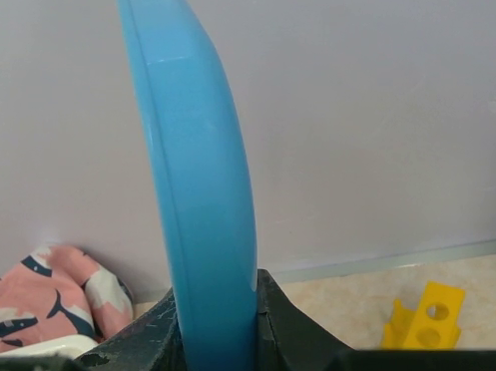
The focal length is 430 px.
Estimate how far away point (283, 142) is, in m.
0.50
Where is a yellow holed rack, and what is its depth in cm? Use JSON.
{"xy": [422, 328], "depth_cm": 44.0}
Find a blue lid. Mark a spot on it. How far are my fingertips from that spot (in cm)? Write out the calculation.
Where the fingertips would meet: at (230, 276), depth ≈ 14.9 cm
Blue lid: at (190, 121), depth ≈ 8.4 cm
Ahead = object depth - fingertip depth = 8.4 - 14.9 = -6.5 cm
Right of the fingertips ≈ -0.6 cm
Down from the fingertips ≈ -3.9 cm
Total distance = √(ahead² + right² + down²) = √((-6.5)² + (-0.6)² + (-3.9)²) = 7.6 cm
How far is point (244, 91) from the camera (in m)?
0.45
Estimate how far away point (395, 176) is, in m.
0.53
